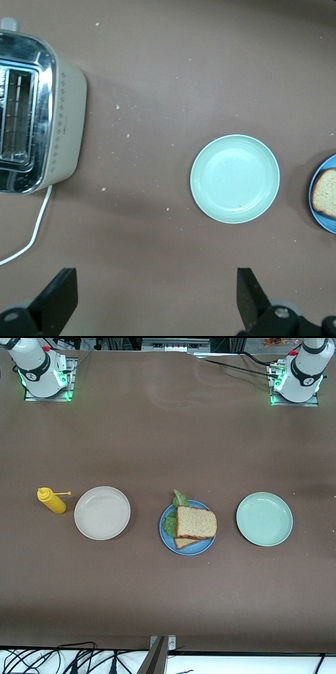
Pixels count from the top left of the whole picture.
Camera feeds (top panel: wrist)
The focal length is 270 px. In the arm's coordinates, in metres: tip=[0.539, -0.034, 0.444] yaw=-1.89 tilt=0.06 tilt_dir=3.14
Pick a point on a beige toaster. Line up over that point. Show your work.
Beige toaster: at (12, 112)
Where the gripper would land: (167, 170)
Error right in the image ~ -0.238 m
Error up in the image ~ 0.119 m
Image right, in the arm's axes = (cos(yaw), sin(yaw)) = (cos(-1.89), sin(-1.89)) = (-0.314, -0.949)
Image up, in the arm's axes = (-sin(yaw), cos(yaw)) = (0.949, -0.314)
Move = error right * image right + error up * image up = -0.238 * (-0.314, -0.949) + 0.119 * (0.949, -0.314) = (0.188, 0.188) m
New position = tip + move = (0.539, -0.034) + (0.188, 0.188) = (0.727, 0.154) m
Distance to move = sqrt(0.188**2 + 0.188**2) = 0.266 m
Lined up already (within 0.02 m)? 0.266 >= 0.02, so no
